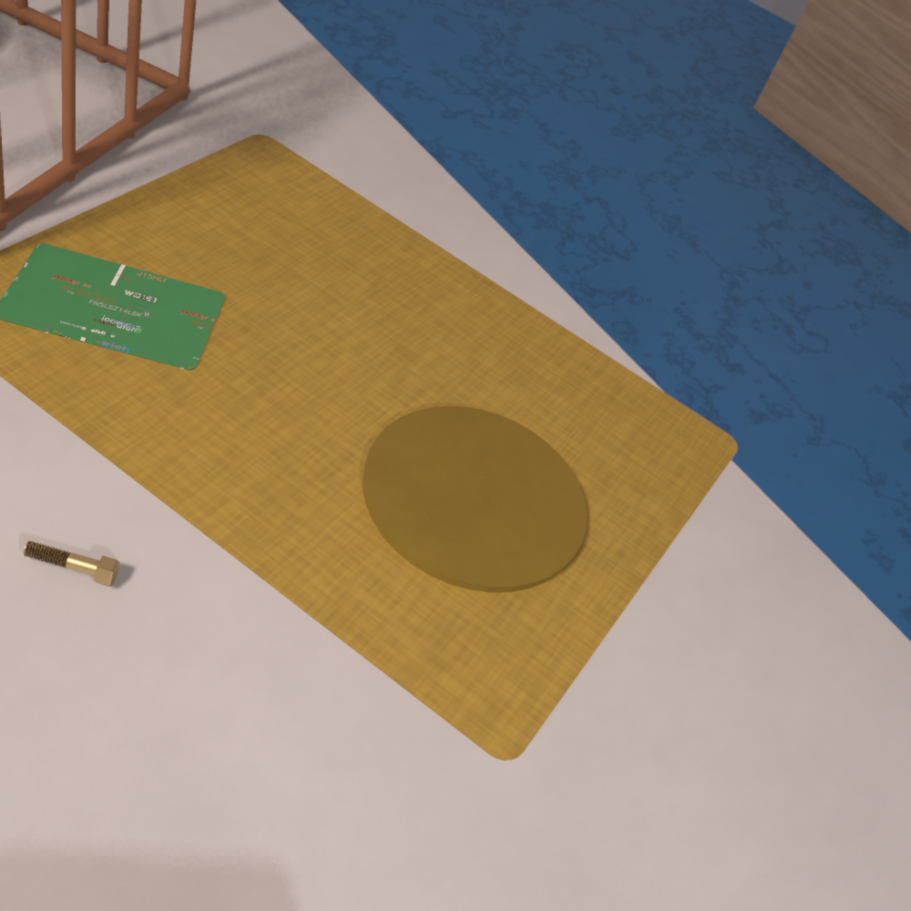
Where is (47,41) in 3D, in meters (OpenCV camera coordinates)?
(-0.227, -0.230, 0.581)

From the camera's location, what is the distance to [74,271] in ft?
1.525

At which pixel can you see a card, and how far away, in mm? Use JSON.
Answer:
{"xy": [112, 306], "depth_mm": 456}

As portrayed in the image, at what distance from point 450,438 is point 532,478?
0.040 m

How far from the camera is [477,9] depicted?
2546mm

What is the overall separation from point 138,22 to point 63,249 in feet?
0.389

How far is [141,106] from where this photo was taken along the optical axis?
54.6 centimetres

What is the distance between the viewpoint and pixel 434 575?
0.406 meters

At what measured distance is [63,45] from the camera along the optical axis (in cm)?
45.6

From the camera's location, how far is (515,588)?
411 millimetres

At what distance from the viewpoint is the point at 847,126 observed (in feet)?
7.899

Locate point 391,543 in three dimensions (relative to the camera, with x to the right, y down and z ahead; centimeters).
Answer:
(-2.5, 3.5, 41.0)

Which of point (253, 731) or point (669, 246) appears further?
point (669, 246)

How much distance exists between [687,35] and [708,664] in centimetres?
270.1

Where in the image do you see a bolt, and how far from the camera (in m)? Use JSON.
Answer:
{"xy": [76, 562], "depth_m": 0.362}

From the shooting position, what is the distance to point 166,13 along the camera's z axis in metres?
0.635

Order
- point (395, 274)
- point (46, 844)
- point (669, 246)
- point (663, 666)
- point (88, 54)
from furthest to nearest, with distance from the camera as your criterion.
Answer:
point (669, 246) → point (88, 54) → point (395, 274) → point (663, 666) → point (46, 844)

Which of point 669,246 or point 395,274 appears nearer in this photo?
point 395,274

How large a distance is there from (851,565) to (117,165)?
1.365 m
